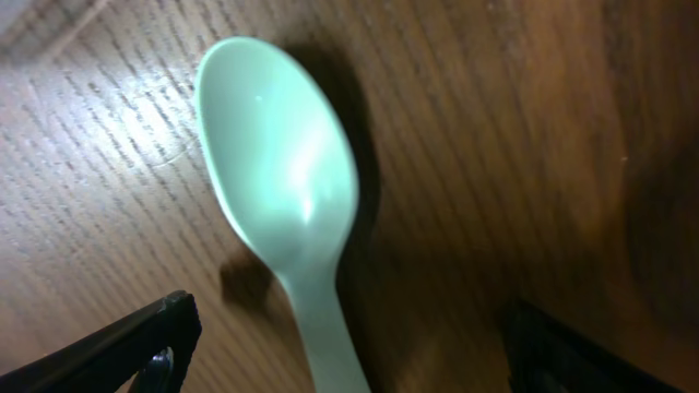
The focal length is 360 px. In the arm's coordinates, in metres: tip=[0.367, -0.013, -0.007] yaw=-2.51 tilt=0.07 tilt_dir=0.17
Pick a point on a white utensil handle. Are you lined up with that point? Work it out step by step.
White utensil handle: at (335, 367)
Spot straight below the gripper: (346, 312)
Error right in the picture ≈ -0.004 m
Error up in the picture ≈ -0.023 m
Picture right, in the arm's axes = (cos(yaw), sin(yaw)) = (cos(-2.51), sin(-2.51)) = (-0.807, -0.590)
Picture up, in the arm's axes = (-sin(yaw), cos(yaw)) = (0.590, -0.807)
Move = error right * picture right + error up * picture up = -0.004 * (-0.807, -0.590) + (-0.023) * (0.590, -0.807) = (-0.010, 0.021) m
New position = tip + move = (0.367, -0.013) + (-0.010, 0.021) = (0.357, 0.008) m
Length of the move = sqrt((-0.010)^2 + 0.021^2) = 0.023 m
Lined up (within 0.02 m)? 0.023 >= 0.02, so no
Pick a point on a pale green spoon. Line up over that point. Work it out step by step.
Pale green spoon: at (277, 152)
Spot straight below the gripper: (346, 312)
Error right in the picture ≈ -0.015 m
Error up in the picture ≈ 0.048 m
Picture right, in the arm's axes = (cos(yaw), sin(yaw)) = (cos(-2.51), sin(-2.51)) = (-0.807, -0.590)
Picture up, in the arm's axes = (-sin(yaw), cos(yaw)) = (0.590, -0.807)
Move = error right * picture right + error up * picture up = -0.015 * (-0.807, -0.590) + 0.048 * (0.590, -0.807) = (0.040, -0.030) m
New position = tip + move = (0.367, -0.013) + (0.040, -0.030) = (0.407, -0.043) m
Length of the move = sqrt(0.040^2 + (-0.030)^2) = 0.050 m
Already lined up (within 0.02 m)? 0.050 >= 0.02, so no
